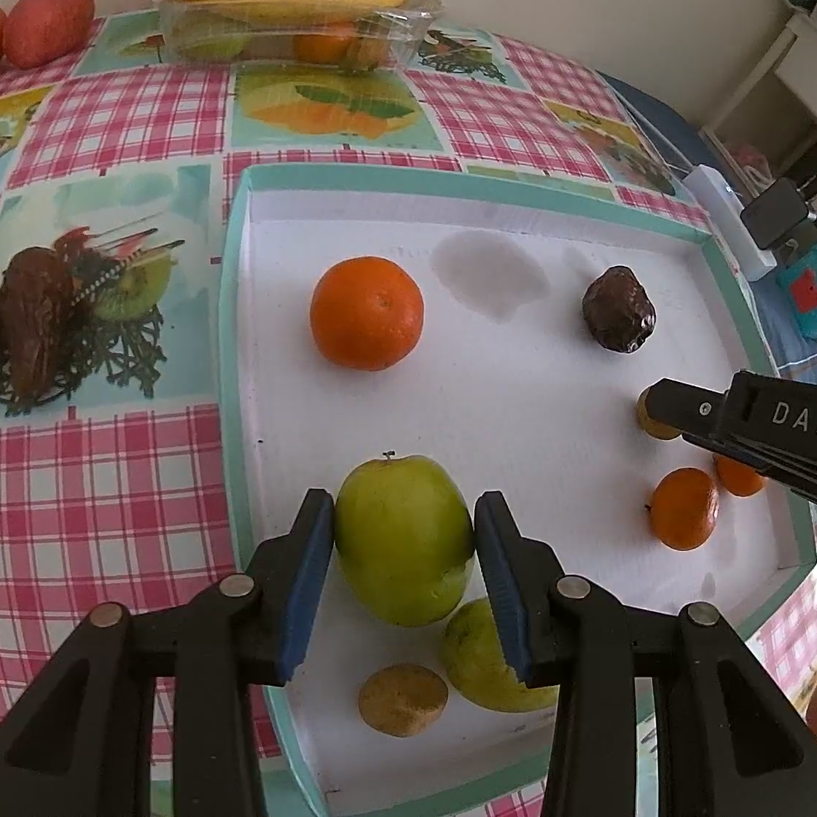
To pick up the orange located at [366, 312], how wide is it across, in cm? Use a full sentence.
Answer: A gripper closing on the orange located at [366, 312] needs an opening of about 3.8 centimetres.
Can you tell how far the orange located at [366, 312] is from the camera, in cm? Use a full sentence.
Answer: From where the picture was taken, the orange located at [366, 312] is about 13.8 centimetres away.
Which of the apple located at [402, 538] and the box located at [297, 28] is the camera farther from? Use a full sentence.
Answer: Between the apple located at [402, 538] and the box located at [297, 28], the object deeper in the scene is the box.
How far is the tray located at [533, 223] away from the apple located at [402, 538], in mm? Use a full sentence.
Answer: Between the tray located at [533, 223] and the apple located at [402, 538], the distance is 180 millimetres.
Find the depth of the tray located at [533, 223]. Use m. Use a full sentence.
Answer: The range from the camera to the tray located at [533, 223] is 0.215 metres.
